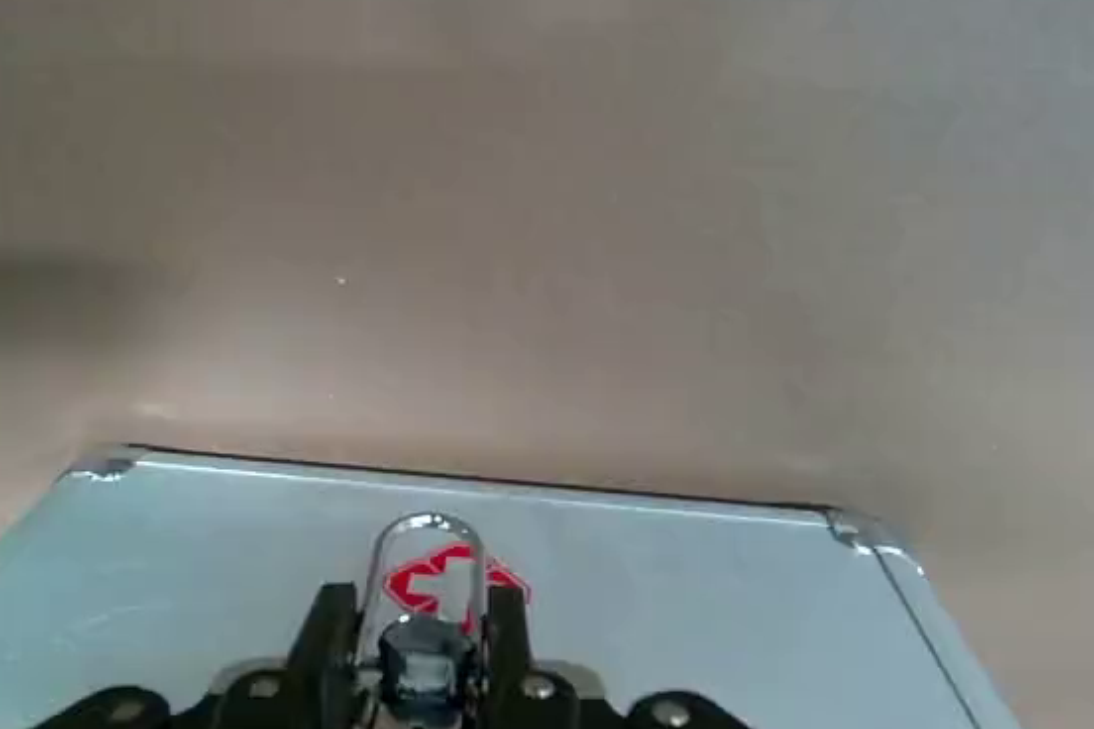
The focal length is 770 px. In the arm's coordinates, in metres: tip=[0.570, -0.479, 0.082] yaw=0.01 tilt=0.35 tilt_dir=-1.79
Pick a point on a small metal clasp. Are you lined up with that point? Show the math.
Small metal clasp: at (421, 553)
Where the gripper would land: (427, 610)
Offset right in the image ≈ -0.005 m
Offset up in the image ≈ -0.007 m (measured parallel to the ground, though from here the point appears above the landing spot)
Image right, in the arm's axes = (cos(yaw), sin(yaw)) = (cos(0.01), sin(0.01)) = (1.000, 0.010)
Image up, in the arm's axes = (-sin(yaw), cos(yaw)) = (-0.010, 1.000)
Move = offset right · image right + offset up · image up = -0.005 · (1.000, 0.010) + (-0.007) · (-0.010, 1.000) = (-0.005, -0.007) m
Goal = tip + move = (0.570, -0.479) + (-0.005, -0.007) = (0.565, -0.486) m
Distance to move = √((-0.005)² + (-0.007)²) = 0.009 m
Lined up (within 0.02 m)? 0.009 < 0.02, so yes
